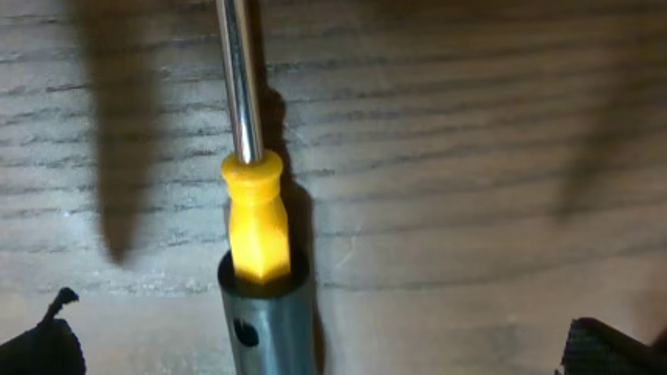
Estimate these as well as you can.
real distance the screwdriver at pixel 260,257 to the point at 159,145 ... 2.8 cm.
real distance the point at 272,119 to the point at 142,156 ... 2.6 cm.
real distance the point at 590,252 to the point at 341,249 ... 5.6 cm.
